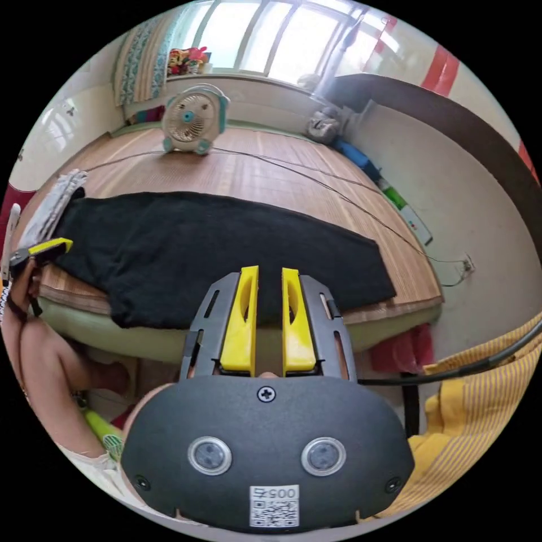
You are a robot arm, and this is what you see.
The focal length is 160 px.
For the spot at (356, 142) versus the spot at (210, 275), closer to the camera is the spot at (210, 275).
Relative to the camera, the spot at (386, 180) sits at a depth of 92 centimetres.
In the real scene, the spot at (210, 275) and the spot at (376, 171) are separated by 137 centimetres, point to point.
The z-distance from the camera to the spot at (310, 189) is 52 centimetres.
